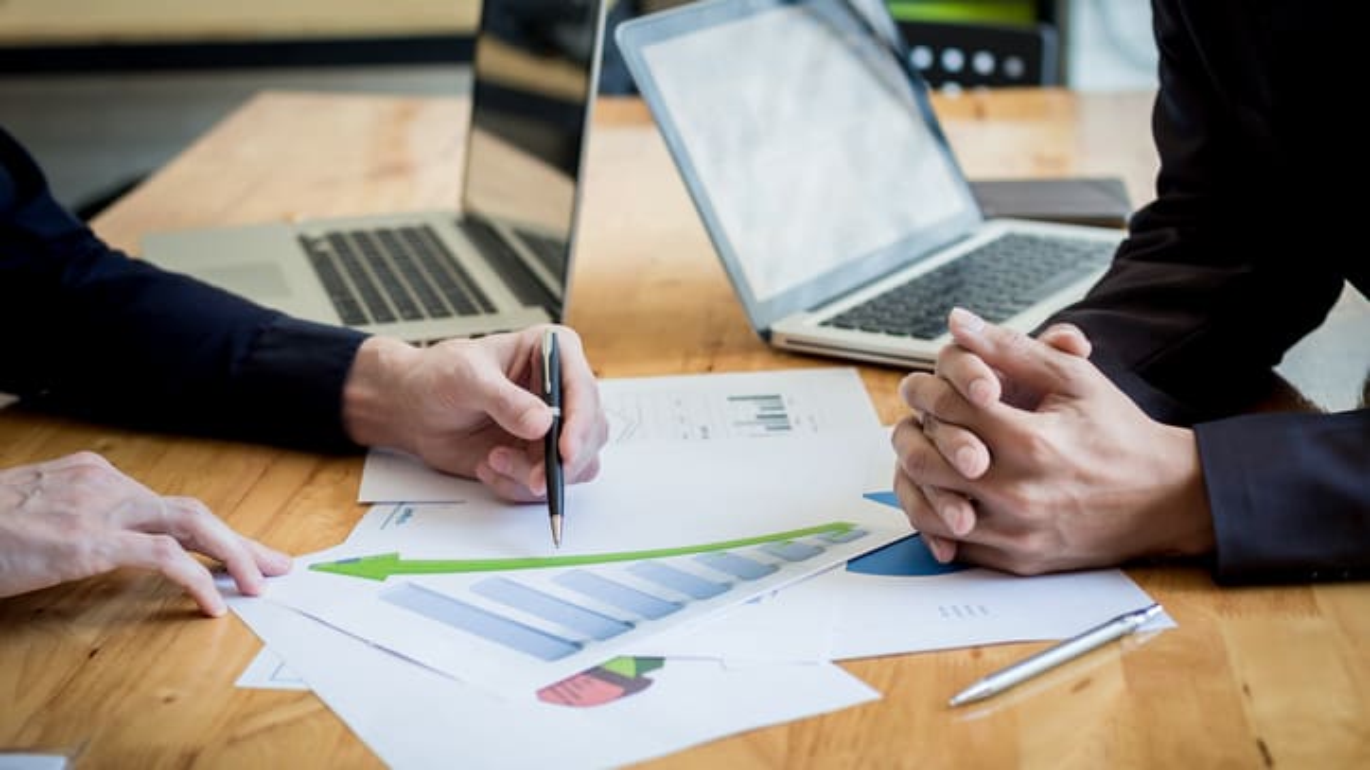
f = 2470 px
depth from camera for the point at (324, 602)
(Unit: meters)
About 1.185 m.
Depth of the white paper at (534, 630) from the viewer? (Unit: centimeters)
Roughly 114.4 cm.
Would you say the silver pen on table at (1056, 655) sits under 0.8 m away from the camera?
no
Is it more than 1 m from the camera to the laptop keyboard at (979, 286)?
yes
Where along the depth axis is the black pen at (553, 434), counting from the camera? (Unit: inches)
50.1 in or so.
